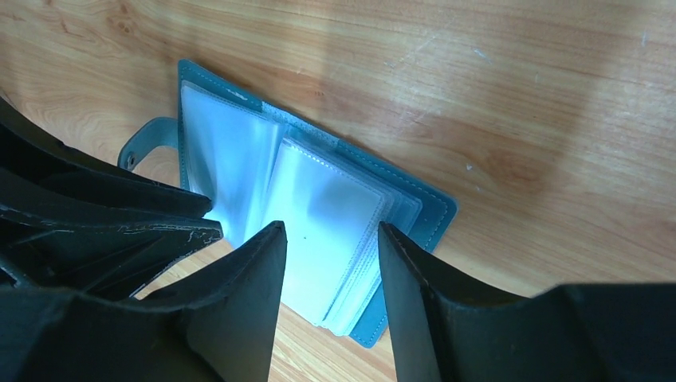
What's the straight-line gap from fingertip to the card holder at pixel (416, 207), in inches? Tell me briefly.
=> Measured at the fingertips, my distance to the card holder at pixel (416, 207) is 1.7 in.
